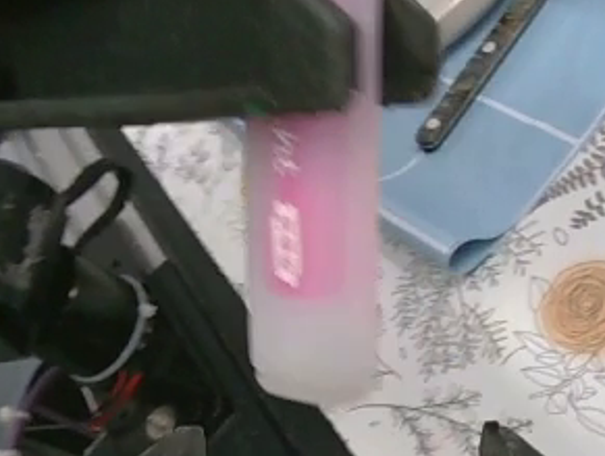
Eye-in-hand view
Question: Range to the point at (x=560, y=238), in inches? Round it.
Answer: The camera is 13 in from the point at (x=560, y=238).

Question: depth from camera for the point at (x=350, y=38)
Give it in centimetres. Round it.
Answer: It's 12 cm away.

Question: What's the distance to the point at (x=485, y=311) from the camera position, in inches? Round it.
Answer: Estimated at 14 in.

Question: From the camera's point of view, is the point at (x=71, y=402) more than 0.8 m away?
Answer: Nope.

